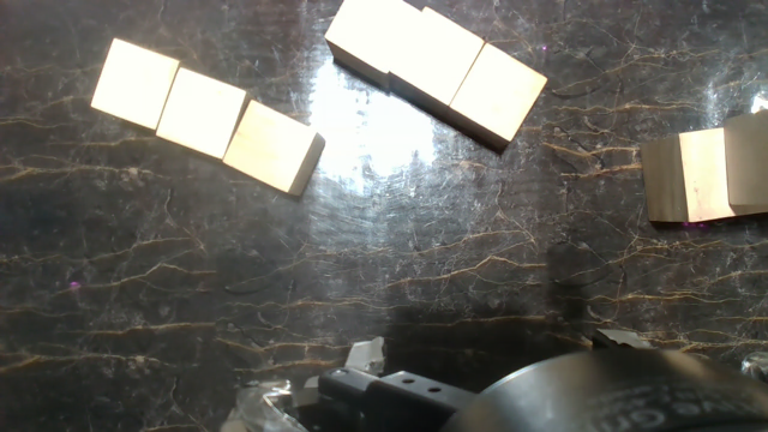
> Please work out how wide the tan block at [276, 148] is. Tell me briefly.
Width-wise, the tan block at [276, 148] comes in at 6.3 centimeters.
